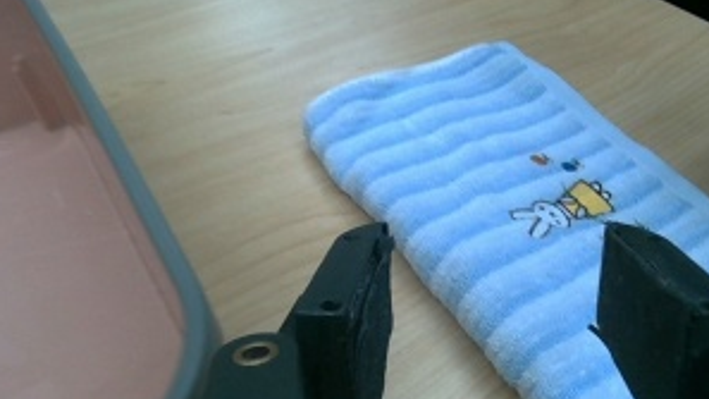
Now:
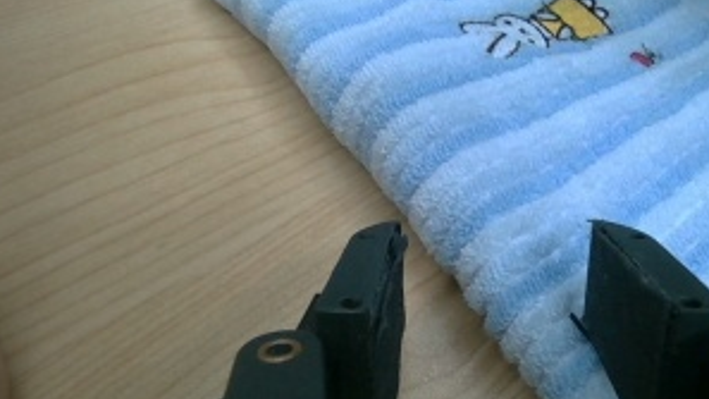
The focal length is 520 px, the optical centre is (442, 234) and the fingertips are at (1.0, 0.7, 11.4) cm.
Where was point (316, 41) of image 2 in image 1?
[418, 229]
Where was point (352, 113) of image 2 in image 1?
[444, 279]
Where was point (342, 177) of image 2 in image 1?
[433, 319]
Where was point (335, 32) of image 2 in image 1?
[430, 222]
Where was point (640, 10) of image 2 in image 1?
[634, 192]
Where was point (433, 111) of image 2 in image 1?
[498, 280]
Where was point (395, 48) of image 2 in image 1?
[471, 236]
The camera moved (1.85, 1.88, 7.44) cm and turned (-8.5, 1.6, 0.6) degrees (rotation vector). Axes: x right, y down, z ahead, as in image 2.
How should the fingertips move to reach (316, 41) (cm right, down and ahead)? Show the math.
Same point in image 1: (418, 229)
Lens distortion: small
With the camera's turn undone = (418, 229) rotated by (8.5, -1.6, -0.6) degrees = (403, 151)
Parallax in y = 151 - 41 = 110 px
Pixels from centre = 151 - 234 = -83 px
Depth = (focal length × move down - pixels from centre × move ahead) / parallax = (520 × 1.88 - (-83) × 7.44) / 110 = (977.6 - (-617.52)) / 110 = 1595.12 / 110 = 14.5 cm
Right of the camera = (x - centre x) × depth / focal length = (316 - 442) × 14.5 / 520 = -3.5 cm
Down from the camera = (y - centre y) × depth / focal length = (41 - 234) × 14.5 / 520 = -5.4 cm
Offset = (right, down, depth) - fingertips = (-3.5, -5.4, 14.5) - (1.0, 0.7, 11.4) = (-4.5, -6.1, 3.1) cm
Between the fingers? no
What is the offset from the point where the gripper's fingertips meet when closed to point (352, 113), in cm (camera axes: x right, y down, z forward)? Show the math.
Same point in image 1: (444, 279)
Lens distortion: small
With the camera's turn undone = (444, 279) rotated by (8.5, -1.6, -0.6) degrees = (430, 202)
Parallax in y = 202 - 113 = 89 px
Pixels from centre = 202 - 234 = -32 px
Depth = (focal length × move down - pixels from centre × move ahead) / parallax = (520 × 1.88 - (-32) × 7.44) / 89 = (977.6 - (-238.08)) / 89 = 1215.68 / 89 = 13.7 cm
Right of the camera = (x - centre x) × depth / focal length = (352 - 442) × 13.7 / 520 = -2.4 cm
Down from the camera = (y - centre y) × depth / focal length = (113 - 234) × 13.7 / 520 = -3.2 cm
Offset = (right, down, depth) - fingertips = (-2.4, -3.2, 13.7) - (1.0, 0.7, 11.4) = (-3.4, -3.9, 2.3) cm
Between the fingers? no
